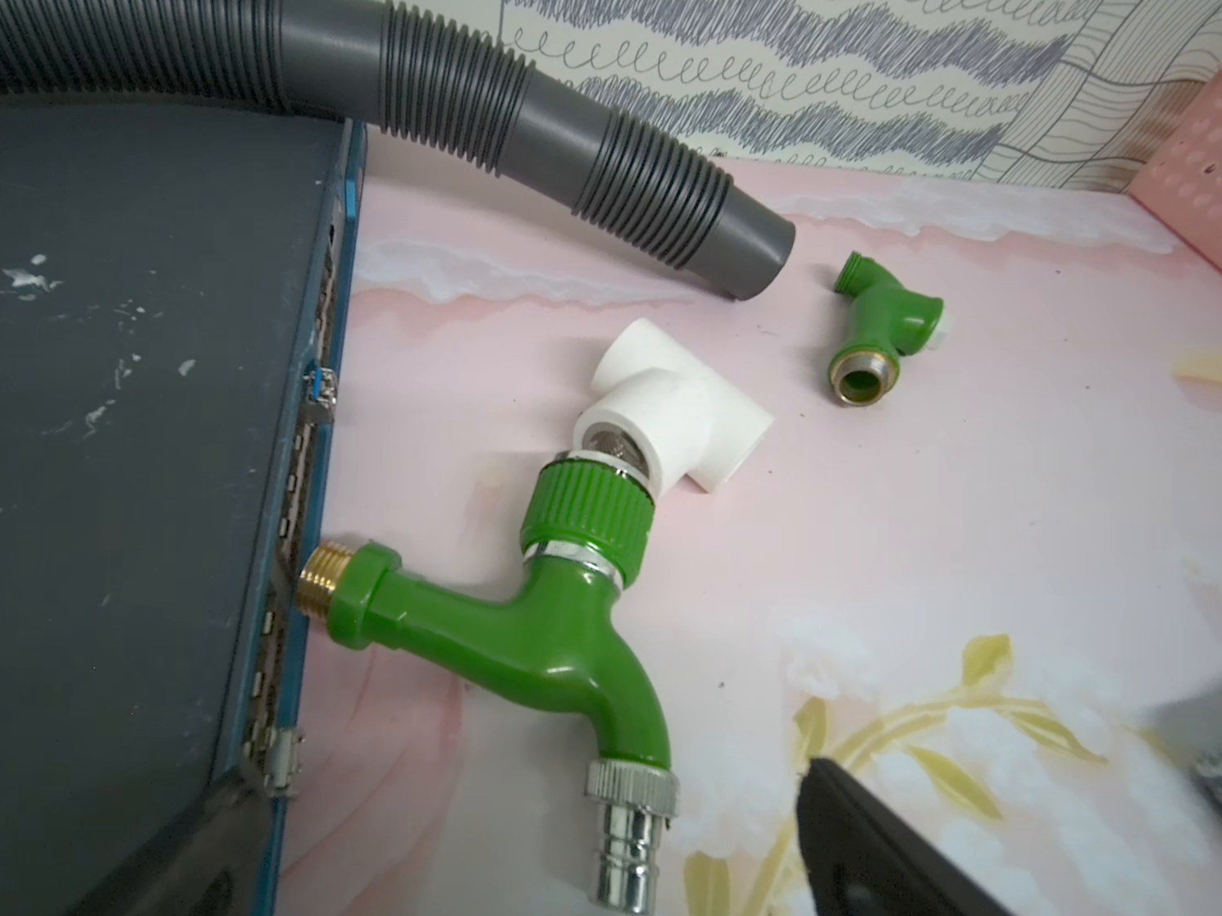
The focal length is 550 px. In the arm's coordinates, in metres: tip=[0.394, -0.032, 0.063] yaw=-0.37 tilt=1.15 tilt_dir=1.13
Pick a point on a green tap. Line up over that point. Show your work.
Green tap: at (524, 629)
Going straight down, the gripper lands at: (504, 843)
Error right in the image ≈ 0.001 m
Error up in the image ≈ 0.043 m
Image right, in the arm's axes = (cos(yaw), sin(yaw)) = (cos(-0.37), sin(-0.37)) = (0.932, -0.362)
Image up, in the arm's axes = (-sin(yaw), cos(yaw)) = (0.362, 0.932)
Move = error right × image right + error up × image up = 0.001 × (0.932, -0.362) + 0.043 × (0.362, 0.932) = (0.016, 0.040) m
New position = tip + move = (0.394, -0.032) + (0.016, 0.040) = (0.410, 0.008) m
Length of the move = √(0.016² + 0.040²) = 0.043 m
Already lined up (within 0.02 m)? 0.043 ≥ 0.02, so no
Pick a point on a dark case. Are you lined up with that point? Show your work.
Dark case: at (11, 428)
Going straight down, the gripper lands at: (504, 843)
Error right in the image ≈ -0.132 m
Error up in the image ≈ 0.078 m
Image right, in the arm's axes = (cos(yaw), sin(yaw)) = (cos(-0.37), sin(-0.37)) = (0.932, -0.362)
Image up, in the arm's axes = (-sin(yaw), cos(yaw)) = (0.362, 0.932)
Move = error right × image right + error up × image up = -0.132 × (0.932, -0.362) + 0.078 × (0.362, 0.932) = (-0.095, 0.120) m
New position = tip + move = (0.394, -0.032) + (-0.095, 0.120) = (0.299, 0.088) m
Length of the move = √((-0.095)² + 0.120²) = 0.153 m
Lined up (within 0.02 m)? 0.153 ≥ 0.02, so no
